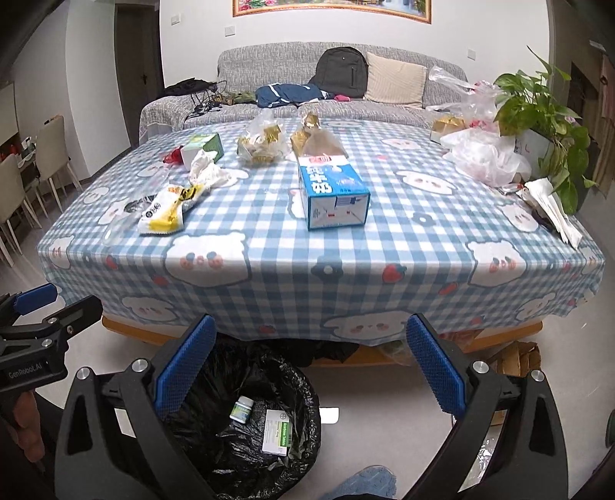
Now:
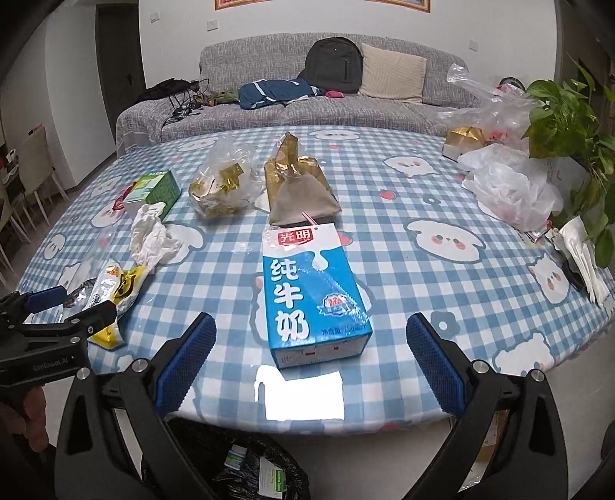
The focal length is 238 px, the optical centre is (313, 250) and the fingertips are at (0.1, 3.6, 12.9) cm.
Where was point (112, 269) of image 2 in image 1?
[172, 189]
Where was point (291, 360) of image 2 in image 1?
[319, 218]
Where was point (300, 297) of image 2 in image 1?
[326, 178]
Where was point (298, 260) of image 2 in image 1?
[323, 167]
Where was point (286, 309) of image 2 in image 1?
[317, 182]
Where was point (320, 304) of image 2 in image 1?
[338, 181]
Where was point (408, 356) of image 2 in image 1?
[398, 230]
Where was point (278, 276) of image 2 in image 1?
[311, 172]
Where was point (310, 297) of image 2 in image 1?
[332, 179]
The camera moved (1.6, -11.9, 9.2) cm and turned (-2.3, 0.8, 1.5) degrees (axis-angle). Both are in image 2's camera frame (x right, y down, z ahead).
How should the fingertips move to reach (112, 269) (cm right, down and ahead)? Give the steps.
In image 1: (172, 189)
Lens distortion: too large to triangulate
Depth by eye ≈ 20.0 cm
Right of the camera ≈ -23.3 cm
Down from the camera ≈ 2.2 cm
Offset = (right, down, depth) - fingertips = (-23.3, 2.2, 20.0) - (0.1, 3.6, 12.9) = (-23.4, -1.4, 7.1) cm
Between the fingers? no
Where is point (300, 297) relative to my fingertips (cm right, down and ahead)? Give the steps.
In image 1: (326, 178)
Lens distortion: small
Without the rotation = (326, 178) rotated by (2.3, -0.8, -1.5) degrees = (321, 167)
Parallax in y = 167 - 297 = -130 px
Pixels from centre = 167 - 250 = -83 px
Depth = (focal length * move down - pixels from centre * move ahead) / parallax = (238 * (-11.9) - (-83) * 9.2) / (-130) = (-2832.2 - (-763.6)) / (-130) = -2068.6 / (-130) = 15.9 cm
Right of the camera = (x - centre x) * depth / focal length = (300 - 313) * 15.9 / 238 = -0.9 cm
Down from the camera = (y - centre y) * depth / focal length = (297 - 250) * 15.9 / 238 = 3.1 cm
Offset = (right, down, depth) - fingertips = (-0.9, 3.1, 15.9) - (0.1, 3.6, 12.9) = (-1.0, -0.5, 3.0) cm
Between the fingers? no
